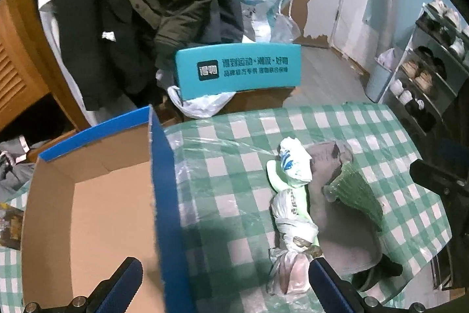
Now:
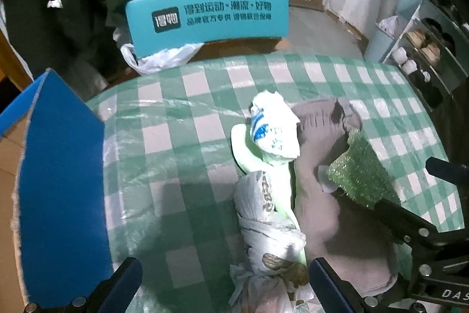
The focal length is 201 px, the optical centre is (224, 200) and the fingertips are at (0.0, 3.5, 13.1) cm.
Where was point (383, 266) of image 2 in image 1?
[370, 250]
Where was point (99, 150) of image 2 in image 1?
[173, 170]
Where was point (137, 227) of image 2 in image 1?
[207, 224]
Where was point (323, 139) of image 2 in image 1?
[327, 169]
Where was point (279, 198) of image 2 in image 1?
[299, 207]
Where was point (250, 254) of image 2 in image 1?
[285, 238]
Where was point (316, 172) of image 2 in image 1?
[322, 190]
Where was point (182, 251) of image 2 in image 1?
[237, 241]
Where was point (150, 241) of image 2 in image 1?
[216, 234]
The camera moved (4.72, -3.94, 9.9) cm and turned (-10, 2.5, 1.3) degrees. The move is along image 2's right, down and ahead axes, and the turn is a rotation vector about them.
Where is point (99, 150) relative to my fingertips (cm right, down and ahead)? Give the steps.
In image 1: (173, 170)
Lens distortion: too large to triangulate
Depth ~ 18.8 cm
Right of the camera ~ -14.0 cm
Down from the camera ~ -5.5 cm
From the fingertips = (right, down, depth) - fingertips = (-14.0, -5.5, 18.8) - (0.0, 3.5, 13.1) = (-14.0, -9.0, 5.7) cm
If I closed now, would that point be between the fingertips? no
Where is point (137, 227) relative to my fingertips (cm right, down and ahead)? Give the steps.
In image 1: (207, 224)
Lens distortion: too large to triangulate
Depth ~ 17.9 cm
Right of the camera ~ -8.4 cm
Down from the camera ~ 2.7 cm
From the fingertips = (right, down, depth) - fingertips = (-8.4, 2.7, 17.9) - (0.0, 3.5, 13.1) = (-8.4, -0.8, 4.8) cm
If I closed now, would that point be between the fingertips? no
